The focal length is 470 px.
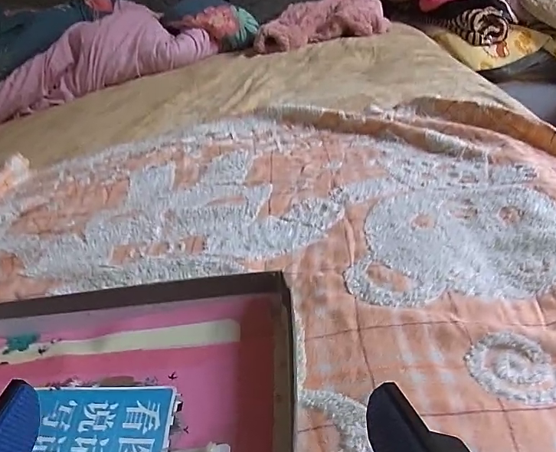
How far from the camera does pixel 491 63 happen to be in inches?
53.12

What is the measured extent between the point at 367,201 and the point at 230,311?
0.705ft

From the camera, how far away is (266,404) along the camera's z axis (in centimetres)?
28.7

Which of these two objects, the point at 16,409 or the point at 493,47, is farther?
the point at 493,47

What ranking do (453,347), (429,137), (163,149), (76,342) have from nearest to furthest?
(453,347), (76,342), (429,137), (163,149)

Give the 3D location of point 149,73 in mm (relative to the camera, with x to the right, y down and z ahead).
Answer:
(-398, -499, 1422)

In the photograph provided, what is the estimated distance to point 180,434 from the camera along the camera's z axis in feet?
0.888

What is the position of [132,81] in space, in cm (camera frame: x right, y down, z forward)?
(-44.7, -46.7, 140.1)

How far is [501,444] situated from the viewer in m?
0.227

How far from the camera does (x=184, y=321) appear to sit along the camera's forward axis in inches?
14.18

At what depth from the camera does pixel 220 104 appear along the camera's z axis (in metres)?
0.941

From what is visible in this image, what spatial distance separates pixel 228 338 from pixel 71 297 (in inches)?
5.49

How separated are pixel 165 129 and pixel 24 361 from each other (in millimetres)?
602

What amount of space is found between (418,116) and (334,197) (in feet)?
0.967

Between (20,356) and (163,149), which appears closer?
(20,356)

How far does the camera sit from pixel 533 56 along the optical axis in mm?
1338

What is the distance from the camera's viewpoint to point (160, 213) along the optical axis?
539 millimetres
